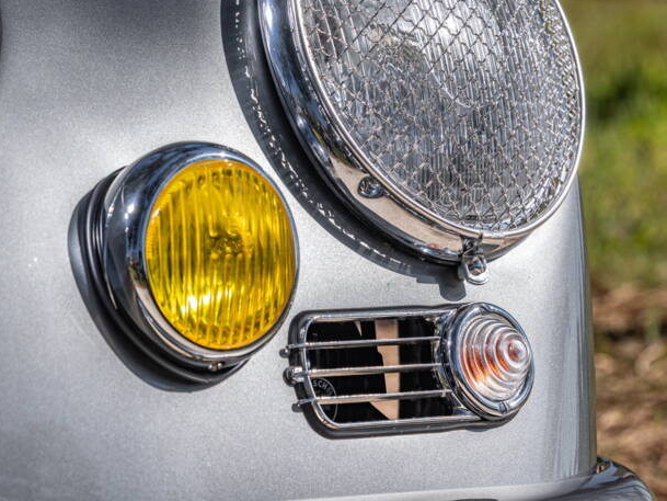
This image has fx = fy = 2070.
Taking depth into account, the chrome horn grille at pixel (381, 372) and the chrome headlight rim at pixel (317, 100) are thirteen centimetres apart.
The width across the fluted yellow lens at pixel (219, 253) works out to eight centimetres.
